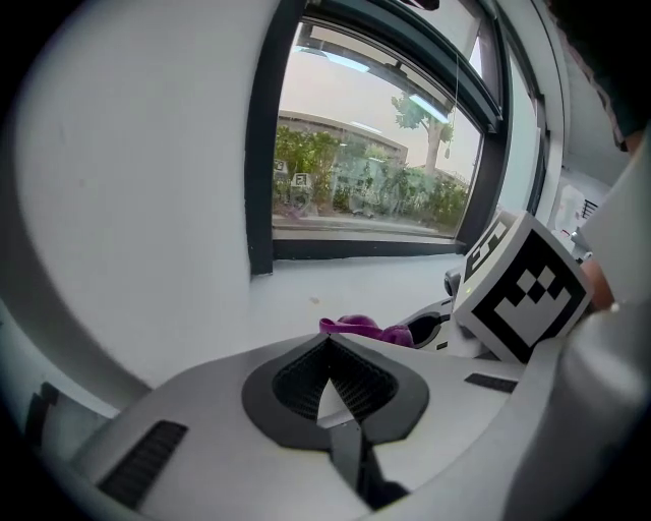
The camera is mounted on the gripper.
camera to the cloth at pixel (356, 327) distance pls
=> Around 5.4 in
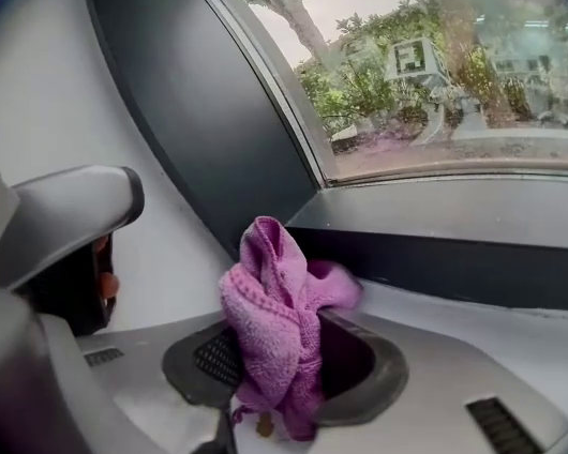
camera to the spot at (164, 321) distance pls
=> Around 4.9 in
